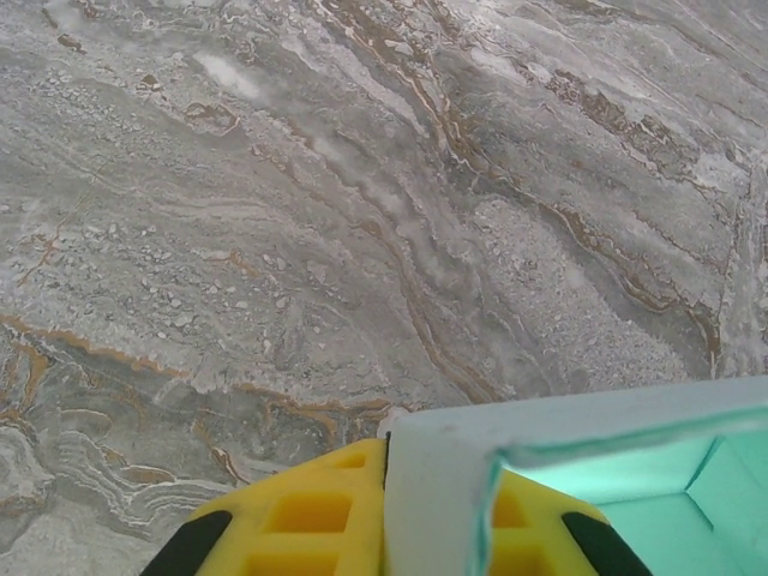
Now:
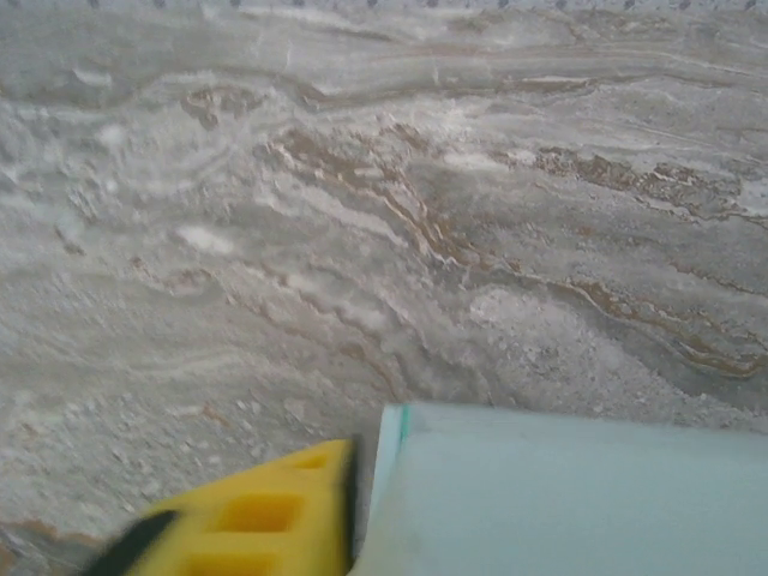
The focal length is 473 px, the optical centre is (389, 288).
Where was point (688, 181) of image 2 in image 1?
[663, 140]
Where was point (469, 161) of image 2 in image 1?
[493, 64]
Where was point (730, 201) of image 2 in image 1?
[688, 166]
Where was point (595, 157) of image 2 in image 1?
[599, 94]
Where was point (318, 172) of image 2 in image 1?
[349, 30]
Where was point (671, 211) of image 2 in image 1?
[644, 164]
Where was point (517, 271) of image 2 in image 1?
[518, 187]
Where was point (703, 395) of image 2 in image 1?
[630, 321]
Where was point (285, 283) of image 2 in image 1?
[311, 146]
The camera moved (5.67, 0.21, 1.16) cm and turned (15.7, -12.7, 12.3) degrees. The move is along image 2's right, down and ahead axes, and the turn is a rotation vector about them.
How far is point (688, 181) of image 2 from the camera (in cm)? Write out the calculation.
Same point in image 1: (663, 140)
Lens distortion: small
Without the rotation = (663, 140) rotated by (-15.7, 12.7, -12.3) degrees = (769, 191)
Disparity in x = 769 − 688 = 81 px
Pixels from centre = 769 − 389 = 380 px
Depth = (focal length × move right − pixels from centre × move ahead) / disparity = (473 × 5.67 − 380 × 1.16) / 81 = (2681.91 − 440.8) / 81 = 2241.11 / 81 = 27.7 cm
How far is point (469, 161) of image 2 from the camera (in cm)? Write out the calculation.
Same point in image 1: (493, 64)
Lens distortion: small
Without the rotation = (493, 64) rotated by (-15.7, 12.7, -12.3) degrees = (558, 172)
Disparity in x = 558 − 469 = 89 px
Pixels from centre = 558 − 389 = 169 px
Depth = (focal length × move right − pixels from centre × move ahead) / disparity = (473 × 5.67 − 169 × 1.16) / 89 = (2681.91 − 196.04) / 89 = 2485.87 / 89 = 27.9 cm
